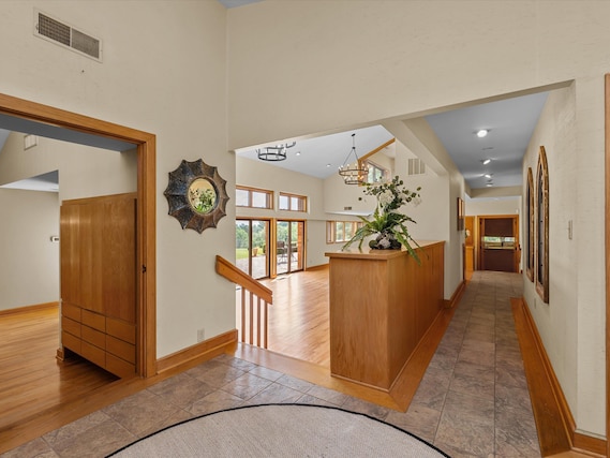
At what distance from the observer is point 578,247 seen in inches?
63.2

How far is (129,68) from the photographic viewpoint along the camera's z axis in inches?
96.9

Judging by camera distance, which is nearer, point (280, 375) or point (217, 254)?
point (280, 375)

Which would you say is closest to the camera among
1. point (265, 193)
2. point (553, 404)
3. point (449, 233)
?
point (553, 404)

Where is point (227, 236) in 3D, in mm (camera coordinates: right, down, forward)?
(-816, 81, 3241)

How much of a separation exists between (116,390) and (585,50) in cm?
379

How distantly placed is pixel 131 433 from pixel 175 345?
35.3 inches

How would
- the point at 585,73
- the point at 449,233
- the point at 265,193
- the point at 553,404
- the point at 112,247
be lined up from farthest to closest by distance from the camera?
the point at 265,193 → the point at 449,233 → the point at 112,247 → the point at 553,404 → the point at 585,73

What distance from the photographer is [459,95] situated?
78.2 inches

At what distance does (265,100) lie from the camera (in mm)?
2967

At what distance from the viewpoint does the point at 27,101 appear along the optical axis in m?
1.95

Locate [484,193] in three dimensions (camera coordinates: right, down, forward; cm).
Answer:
(548, -108, 895)

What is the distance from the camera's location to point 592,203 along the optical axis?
5.12 feet

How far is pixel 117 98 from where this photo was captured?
2395mm

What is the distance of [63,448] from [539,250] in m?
4.41

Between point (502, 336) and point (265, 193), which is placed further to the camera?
point (265, 193)

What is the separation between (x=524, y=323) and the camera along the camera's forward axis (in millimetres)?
3965

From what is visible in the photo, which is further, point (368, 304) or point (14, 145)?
point (14, 145)

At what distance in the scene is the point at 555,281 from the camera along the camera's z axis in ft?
7.67

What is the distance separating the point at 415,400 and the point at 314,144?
7.97 meters

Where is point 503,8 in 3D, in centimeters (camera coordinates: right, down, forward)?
(125, -138, 183)

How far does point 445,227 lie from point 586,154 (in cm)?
368

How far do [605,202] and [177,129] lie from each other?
123 inches
